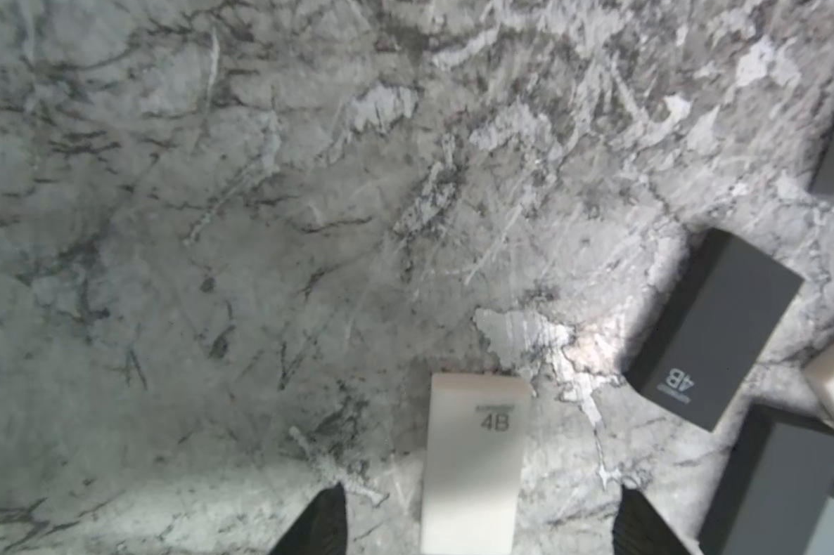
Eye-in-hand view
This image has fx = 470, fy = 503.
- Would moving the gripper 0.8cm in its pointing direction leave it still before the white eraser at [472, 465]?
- yes
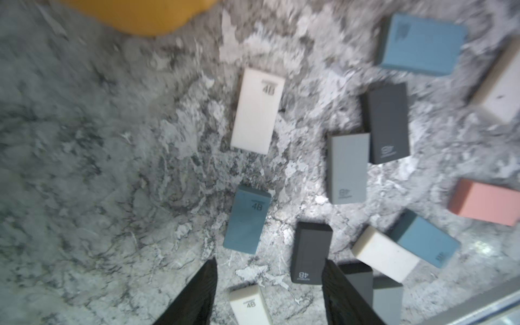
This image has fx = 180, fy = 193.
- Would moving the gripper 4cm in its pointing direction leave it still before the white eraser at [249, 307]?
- no
